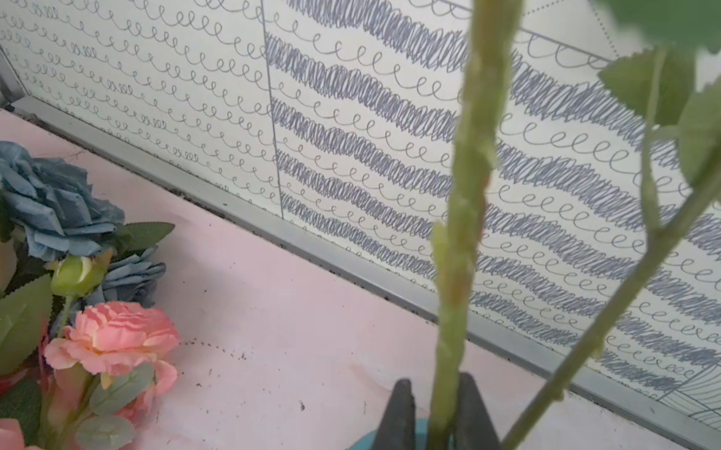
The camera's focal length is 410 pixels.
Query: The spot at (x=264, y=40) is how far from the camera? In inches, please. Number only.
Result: 13
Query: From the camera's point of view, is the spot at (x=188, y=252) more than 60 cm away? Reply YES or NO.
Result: NO
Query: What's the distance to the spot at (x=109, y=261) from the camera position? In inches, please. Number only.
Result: 14
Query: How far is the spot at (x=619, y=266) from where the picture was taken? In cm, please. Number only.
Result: 29
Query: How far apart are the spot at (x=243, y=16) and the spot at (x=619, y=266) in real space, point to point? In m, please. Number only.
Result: 0.33
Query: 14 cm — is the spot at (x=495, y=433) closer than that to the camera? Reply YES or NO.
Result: YES
